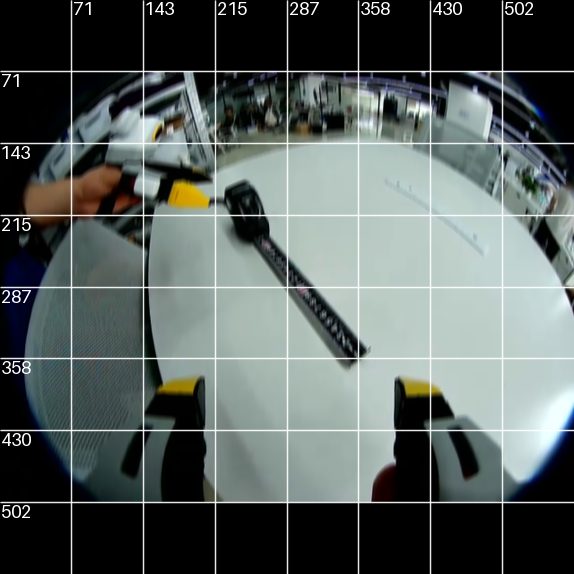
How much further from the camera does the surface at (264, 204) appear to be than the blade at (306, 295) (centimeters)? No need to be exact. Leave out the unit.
14
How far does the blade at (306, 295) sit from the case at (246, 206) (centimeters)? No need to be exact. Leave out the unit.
16
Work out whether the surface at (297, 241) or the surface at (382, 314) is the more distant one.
surface at (297, 241)
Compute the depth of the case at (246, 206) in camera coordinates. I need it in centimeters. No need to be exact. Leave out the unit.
25
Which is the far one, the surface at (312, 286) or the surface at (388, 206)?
surface at (388, 206)
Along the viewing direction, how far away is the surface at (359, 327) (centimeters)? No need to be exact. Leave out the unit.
20
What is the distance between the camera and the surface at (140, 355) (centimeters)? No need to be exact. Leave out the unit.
21
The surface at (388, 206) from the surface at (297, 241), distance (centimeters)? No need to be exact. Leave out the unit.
21
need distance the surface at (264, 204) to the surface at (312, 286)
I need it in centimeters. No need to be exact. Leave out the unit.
23
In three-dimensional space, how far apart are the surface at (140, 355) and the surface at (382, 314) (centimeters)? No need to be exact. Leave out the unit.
35
